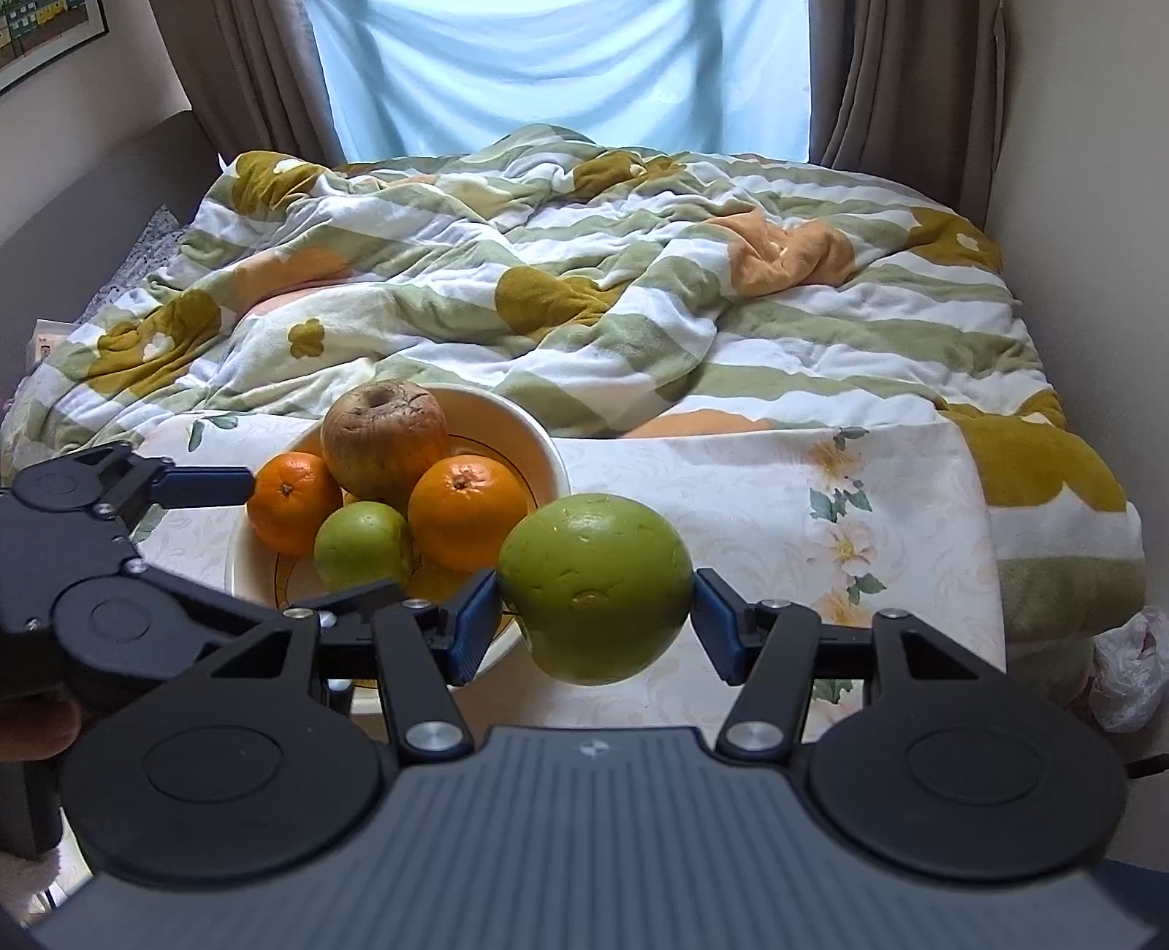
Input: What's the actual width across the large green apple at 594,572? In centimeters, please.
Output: I'd say 4.3 centimeters.
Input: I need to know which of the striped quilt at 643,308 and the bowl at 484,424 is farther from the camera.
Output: The striped quilt is further away.
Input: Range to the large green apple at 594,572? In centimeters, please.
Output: About 11.5 centimeters from the camera.
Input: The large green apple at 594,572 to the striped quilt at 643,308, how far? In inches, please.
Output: The distance is about 20.3 inches.
